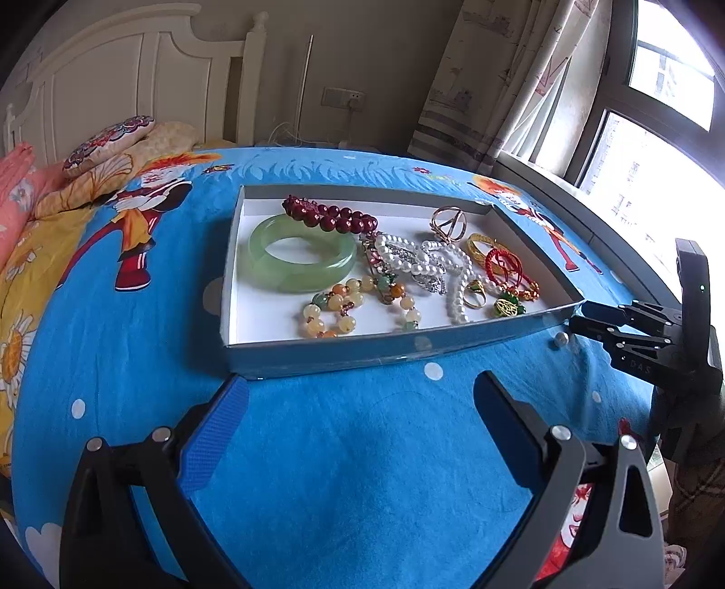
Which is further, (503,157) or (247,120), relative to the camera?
(247,120)

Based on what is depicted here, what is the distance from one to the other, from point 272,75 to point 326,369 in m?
1.135

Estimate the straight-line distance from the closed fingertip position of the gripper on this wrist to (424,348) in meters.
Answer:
0.042

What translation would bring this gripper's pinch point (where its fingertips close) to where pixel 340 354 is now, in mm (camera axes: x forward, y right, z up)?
(2, -10, 8)

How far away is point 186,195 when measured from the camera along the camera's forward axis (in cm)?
25.1

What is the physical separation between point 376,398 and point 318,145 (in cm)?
105.0

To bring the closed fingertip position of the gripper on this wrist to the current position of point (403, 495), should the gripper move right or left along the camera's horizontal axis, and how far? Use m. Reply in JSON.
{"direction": "right", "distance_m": 0.020}

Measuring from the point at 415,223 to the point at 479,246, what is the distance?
0.239ft

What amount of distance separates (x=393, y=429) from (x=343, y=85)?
1187 mm

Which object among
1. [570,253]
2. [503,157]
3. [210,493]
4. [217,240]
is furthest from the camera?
[503,157]

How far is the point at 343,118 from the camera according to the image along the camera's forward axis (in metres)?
0.986

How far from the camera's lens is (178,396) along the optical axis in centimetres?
11.4

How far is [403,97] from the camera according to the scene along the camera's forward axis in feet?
3.157

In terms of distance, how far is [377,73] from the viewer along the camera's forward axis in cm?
86.6

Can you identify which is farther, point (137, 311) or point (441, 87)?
point (441, 87)

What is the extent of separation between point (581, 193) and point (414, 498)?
99.0 centimetres

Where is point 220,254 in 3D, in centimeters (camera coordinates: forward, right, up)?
(19.5, -10.8, 3.3)

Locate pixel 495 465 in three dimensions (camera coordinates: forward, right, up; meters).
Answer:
(0.120, 0.073, -0.091)

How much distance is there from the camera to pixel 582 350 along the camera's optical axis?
20.1 cm

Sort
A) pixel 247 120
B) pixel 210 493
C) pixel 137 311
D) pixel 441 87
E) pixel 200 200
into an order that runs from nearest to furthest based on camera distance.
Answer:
pixel 210 493 → pixel 137 311 → pixel 200 200 → pixel 441 87 → pixel 247 120

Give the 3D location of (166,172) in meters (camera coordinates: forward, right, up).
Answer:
(0.291, -0.272, 0.175)

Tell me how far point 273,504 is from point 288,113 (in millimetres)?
1170

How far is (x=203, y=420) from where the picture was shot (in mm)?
72

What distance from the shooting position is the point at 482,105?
2.285ft

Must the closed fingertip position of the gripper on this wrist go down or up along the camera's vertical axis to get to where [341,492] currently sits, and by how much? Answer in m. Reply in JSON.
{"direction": "down", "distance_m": 0.051}

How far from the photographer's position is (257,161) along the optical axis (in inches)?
13.72

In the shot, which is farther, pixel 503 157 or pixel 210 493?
pixel 503 157
